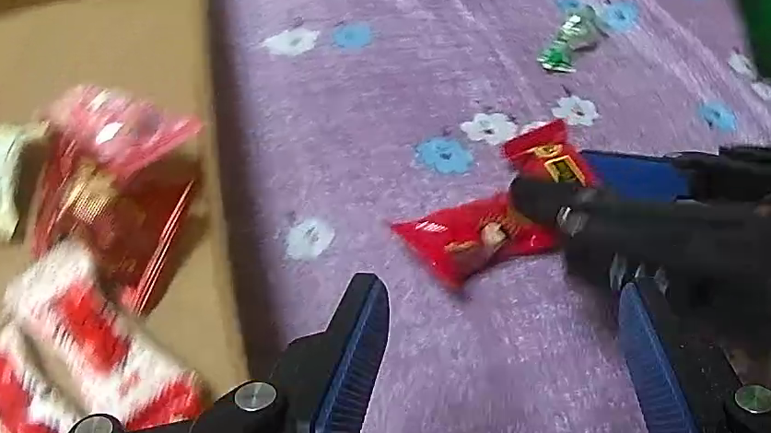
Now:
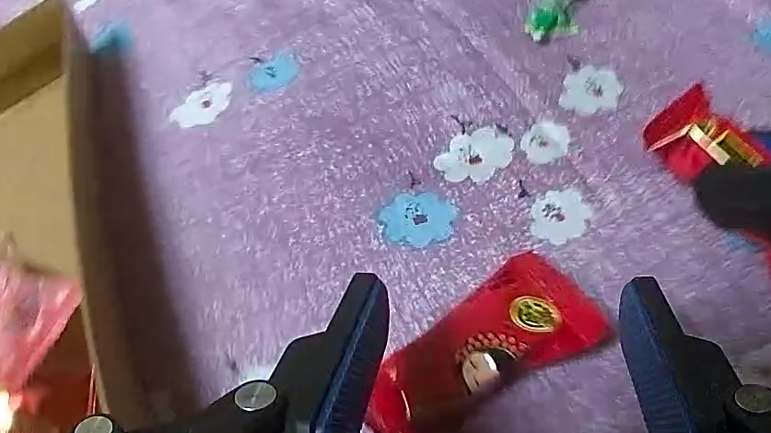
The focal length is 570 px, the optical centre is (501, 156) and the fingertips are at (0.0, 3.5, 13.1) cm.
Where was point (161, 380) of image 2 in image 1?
[233, 216]
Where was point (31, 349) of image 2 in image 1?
[146, 153]
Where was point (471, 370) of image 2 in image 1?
[477, 237]
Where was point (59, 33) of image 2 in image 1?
out of view
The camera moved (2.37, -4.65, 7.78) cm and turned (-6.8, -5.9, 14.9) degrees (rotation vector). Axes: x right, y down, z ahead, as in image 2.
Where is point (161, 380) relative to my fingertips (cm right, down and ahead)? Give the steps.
Match in image 1: (233, 216)
Lens distortion: too large to triangulate
Depth by eye: about 14.2 cm
Right of the camera: about -10.4 cm
Down from the camera: about 6.9 cm
Offset = (right, down, depth) - fingertips = (-10.4, 6.9, 14.2) - (0.0, 3.5, 13.1) = (-10.4, 3.4, 1.1) cm
Would the fingertips close on that exact spot? no
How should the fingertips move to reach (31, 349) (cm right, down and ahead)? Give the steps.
Match in image 1: (146, 153)
Lens distortion: too large to triangulate
Depth by eye: about 11.2 cm
Right of the camera: about -13.2 cm
Down from the camera: about 5.4 cm
Offset = (right, down, depth) - fingertips = (-13.2, 5.4, 11.2) - (0.0, 3.5, 13.1) = (-13.2, 1.9, -1.9) cm
Would the fingertips close on that exact spot? no
